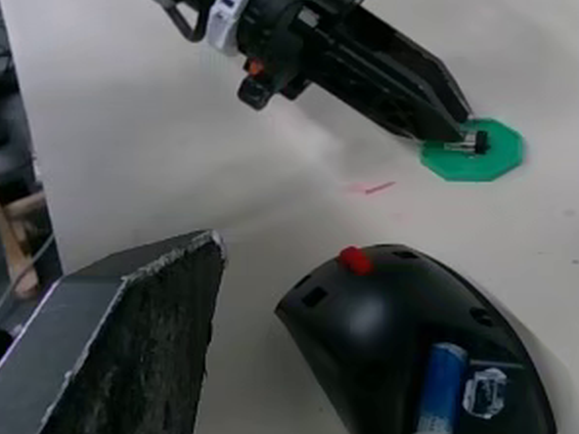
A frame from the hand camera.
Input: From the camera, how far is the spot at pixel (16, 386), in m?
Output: About 0.066 m.
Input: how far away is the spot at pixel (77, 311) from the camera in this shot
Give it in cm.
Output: About 7.3 cm.
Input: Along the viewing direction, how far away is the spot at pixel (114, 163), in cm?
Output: About 38.4 cm.
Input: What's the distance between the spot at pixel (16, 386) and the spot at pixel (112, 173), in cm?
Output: About 31.8 cm.
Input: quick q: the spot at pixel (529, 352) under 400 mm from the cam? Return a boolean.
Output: True
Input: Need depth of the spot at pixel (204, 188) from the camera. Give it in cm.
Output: About 35.3 cm.
